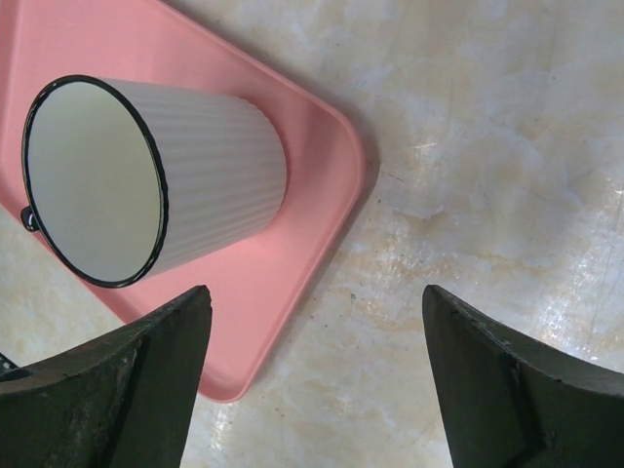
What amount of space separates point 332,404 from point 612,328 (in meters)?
0.163

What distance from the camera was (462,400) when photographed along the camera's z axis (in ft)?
0.348

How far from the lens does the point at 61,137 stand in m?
0.183

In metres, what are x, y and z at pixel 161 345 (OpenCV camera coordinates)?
(-0.036, 0.026, 0.101)

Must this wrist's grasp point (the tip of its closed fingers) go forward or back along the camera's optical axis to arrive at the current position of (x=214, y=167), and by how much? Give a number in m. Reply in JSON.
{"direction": "forward", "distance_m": 0.035}

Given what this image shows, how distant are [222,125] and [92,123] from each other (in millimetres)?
54

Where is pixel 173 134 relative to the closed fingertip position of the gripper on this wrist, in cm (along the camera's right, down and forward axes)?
(-5.6, -6.0, 1.7)

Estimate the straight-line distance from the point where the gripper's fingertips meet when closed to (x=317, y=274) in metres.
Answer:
0.103

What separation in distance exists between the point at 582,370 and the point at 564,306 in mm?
134

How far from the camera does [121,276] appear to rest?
18.0 cm

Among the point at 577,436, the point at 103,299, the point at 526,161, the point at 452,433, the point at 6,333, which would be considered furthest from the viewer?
the point at 6,333

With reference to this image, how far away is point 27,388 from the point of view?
63mm

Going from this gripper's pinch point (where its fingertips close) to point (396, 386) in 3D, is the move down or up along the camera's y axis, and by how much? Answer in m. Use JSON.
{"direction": "down", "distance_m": 0.068}

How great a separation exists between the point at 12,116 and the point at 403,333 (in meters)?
0.360

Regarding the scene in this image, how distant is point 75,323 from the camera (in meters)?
0.384

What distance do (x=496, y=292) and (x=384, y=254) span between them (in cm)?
6.0

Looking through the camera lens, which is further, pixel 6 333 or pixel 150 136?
pixel 6 333

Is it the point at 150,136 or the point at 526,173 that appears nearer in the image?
the point at 150,136

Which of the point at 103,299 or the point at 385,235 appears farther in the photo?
the point at 103,299

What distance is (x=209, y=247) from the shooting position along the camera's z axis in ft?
0.664

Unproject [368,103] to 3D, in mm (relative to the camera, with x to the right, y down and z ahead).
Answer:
(29, -67, 215)

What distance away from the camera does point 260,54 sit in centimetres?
23.8

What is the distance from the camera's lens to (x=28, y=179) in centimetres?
19.8

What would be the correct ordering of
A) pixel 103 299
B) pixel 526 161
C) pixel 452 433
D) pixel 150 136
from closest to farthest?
pixel 452 433, pixel 150 136, pixel 526 161, pixel 103 299

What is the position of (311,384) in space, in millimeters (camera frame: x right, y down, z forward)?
(0, 98, 272)

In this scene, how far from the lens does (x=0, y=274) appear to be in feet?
1.404

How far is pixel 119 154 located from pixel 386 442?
21.8cm
